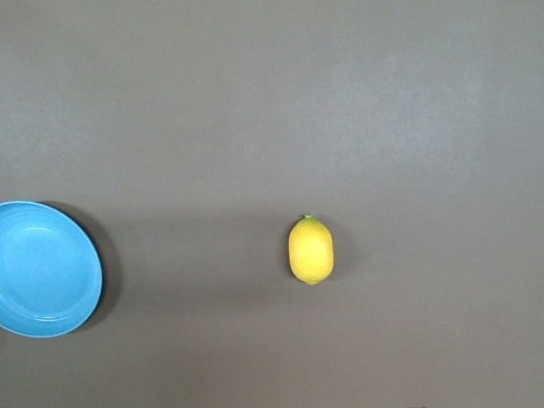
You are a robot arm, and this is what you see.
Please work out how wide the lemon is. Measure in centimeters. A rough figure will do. 6
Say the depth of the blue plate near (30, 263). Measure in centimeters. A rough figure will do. 60
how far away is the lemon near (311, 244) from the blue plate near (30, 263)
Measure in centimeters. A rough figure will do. 41
